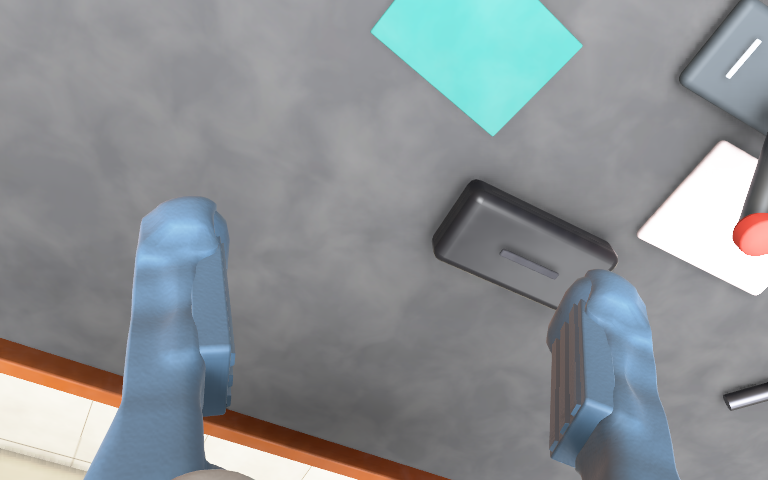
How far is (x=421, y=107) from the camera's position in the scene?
0.37 m

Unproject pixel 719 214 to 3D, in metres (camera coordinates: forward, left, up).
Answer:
(0.411, -0.250, 0.019)

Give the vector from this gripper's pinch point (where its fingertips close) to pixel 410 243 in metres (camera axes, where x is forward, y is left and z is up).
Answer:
(0.310, -0.018, 0.004)

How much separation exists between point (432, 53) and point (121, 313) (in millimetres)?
335

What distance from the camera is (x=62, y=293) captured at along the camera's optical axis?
45.7 cm

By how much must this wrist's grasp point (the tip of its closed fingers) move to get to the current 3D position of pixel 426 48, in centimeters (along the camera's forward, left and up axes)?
(22.6, -2.4, 12.8)

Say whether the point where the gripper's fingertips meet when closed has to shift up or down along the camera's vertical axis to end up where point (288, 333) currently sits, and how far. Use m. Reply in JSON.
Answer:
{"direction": "down", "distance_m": 0.075}

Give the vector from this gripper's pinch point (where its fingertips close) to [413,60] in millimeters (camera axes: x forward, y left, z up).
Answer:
(230, -16, 122)

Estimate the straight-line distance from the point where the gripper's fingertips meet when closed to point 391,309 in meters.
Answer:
0.35

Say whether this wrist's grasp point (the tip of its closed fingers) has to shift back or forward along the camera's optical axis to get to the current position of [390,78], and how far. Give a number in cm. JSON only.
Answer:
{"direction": "forward", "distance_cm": 23.9}

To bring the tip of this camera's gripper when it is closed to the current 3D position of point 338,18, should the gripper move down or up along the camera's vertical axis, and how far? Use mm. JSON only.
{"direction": "up", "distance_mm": 144}

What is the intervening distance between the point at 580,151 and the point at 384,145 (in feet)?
0.46

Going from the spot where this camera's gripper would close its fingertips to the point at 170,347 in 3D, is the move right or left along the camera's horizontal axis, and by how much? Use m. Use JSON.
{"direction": "left", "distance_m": 0.034}

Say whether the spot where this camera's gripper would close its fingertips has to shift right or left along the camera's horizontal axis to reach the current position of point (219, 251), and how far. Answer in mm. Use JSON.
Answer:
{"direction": "left", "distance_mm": 34}

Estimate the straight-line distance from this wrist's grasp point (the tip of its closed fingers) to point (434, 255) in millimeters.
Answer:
291

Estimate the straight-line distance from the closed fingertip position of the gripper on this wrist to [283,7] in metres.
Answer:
0.27

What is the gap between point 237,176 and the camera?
0.40 m

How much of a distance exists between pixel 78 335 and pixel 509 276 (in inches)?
14.68

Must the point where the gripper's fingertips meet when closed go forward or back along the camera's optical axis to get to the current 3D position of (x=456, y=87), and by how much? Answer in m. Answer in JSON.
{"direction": "forward", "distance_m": 0.240}

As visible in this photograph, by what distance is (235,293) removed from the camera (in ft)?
1.50
